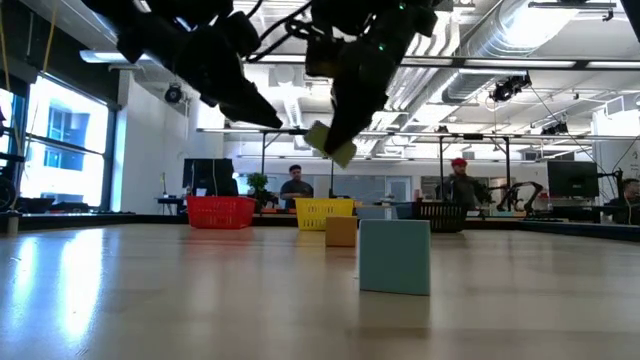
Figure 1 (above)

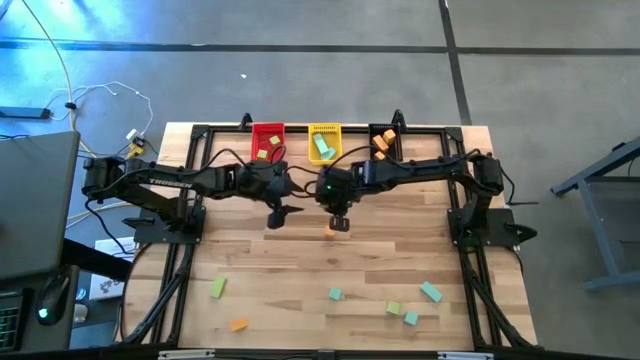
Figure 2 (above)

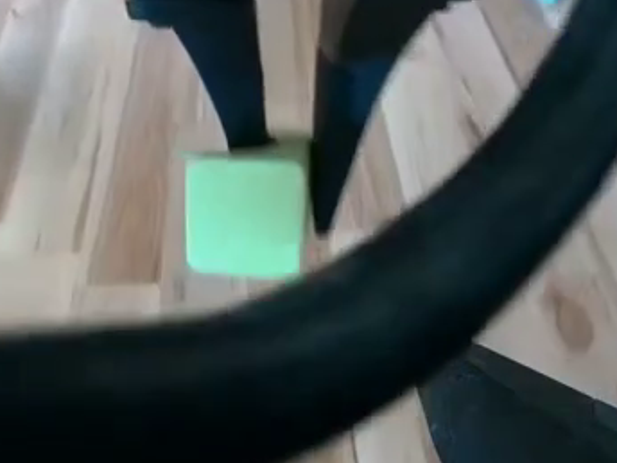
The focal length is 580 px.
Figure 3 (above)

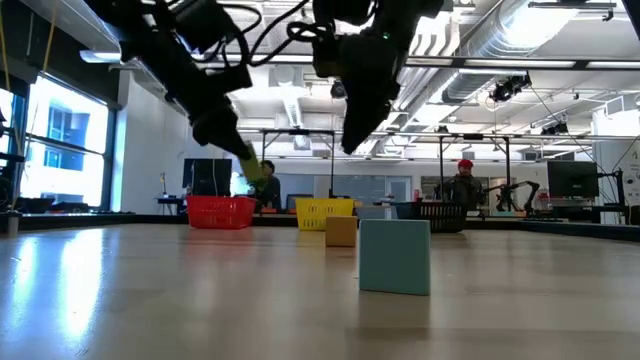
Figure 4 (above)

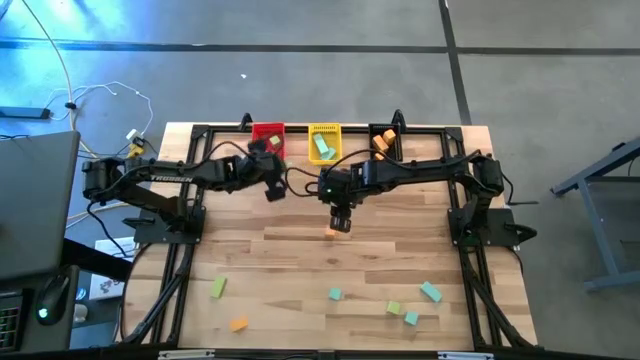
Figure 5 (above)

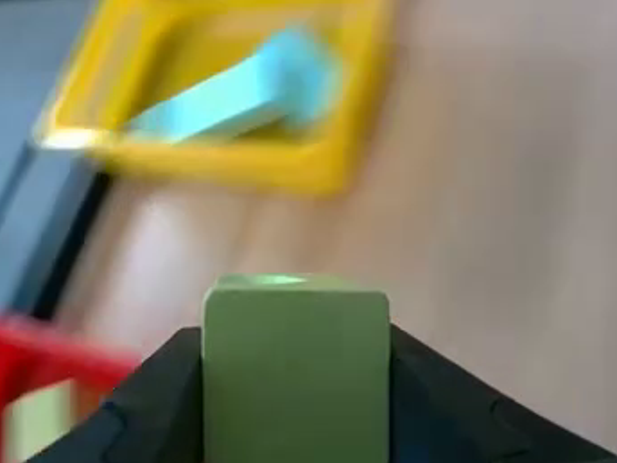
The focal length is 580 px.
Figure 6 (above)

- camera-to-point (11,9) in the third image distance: 16.9 inches
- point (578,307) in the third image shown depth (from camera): 11.6 inches
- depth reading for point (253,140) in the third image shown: 5.8 inches
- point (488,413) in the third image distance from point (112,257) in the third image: 9.7 inches
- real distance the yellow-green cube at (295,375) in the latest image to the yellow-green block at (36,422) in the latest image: 7.7 inches
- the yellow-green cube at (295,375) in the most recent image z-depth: 3.4 inches
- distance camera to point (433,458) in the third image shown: 9.6 inches
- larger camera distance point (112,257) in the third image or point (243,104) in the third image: point (112,257) in the third image
